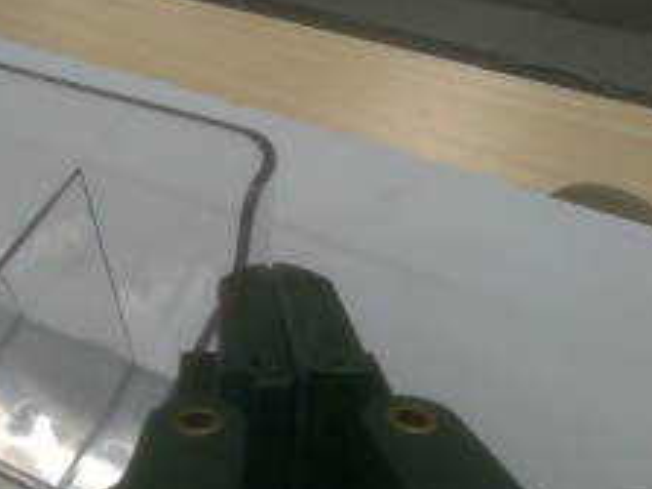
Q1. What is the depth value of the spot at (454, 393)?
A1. The depth is 19.2cm.

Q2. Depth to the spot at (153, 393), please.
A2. 17.9cm, roughly.

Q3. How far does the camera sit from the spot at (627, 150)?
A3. Close to 30.2cm.

